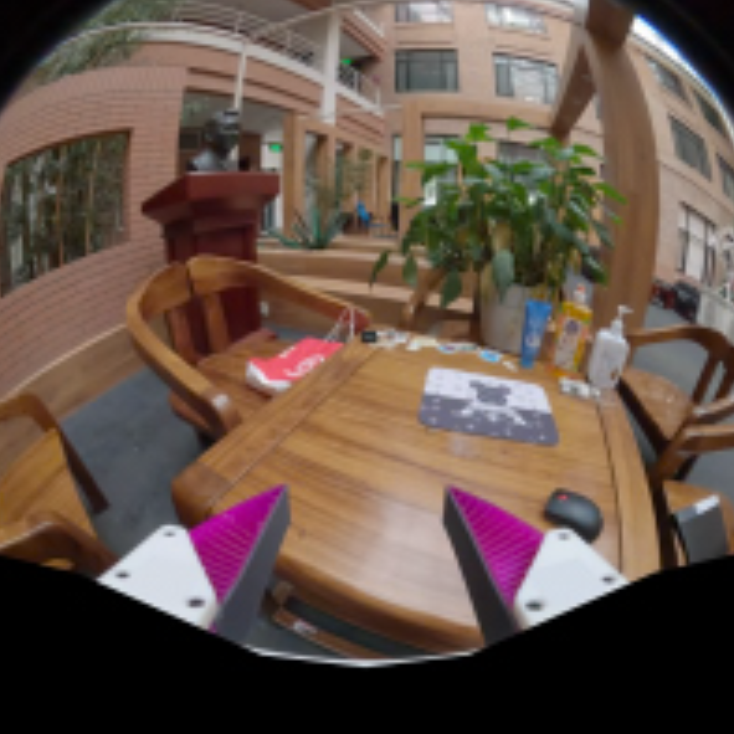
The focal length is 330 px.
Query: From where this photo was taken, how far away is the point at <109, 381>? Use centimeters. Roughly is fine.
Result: 155
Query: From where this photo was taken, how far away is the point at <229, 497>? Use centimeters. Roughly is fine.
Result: 37
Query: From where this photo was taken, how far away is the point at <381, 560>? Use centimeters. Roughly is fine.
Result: 31
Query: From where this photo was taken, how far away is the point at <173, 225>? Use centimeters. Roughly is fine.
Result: 138
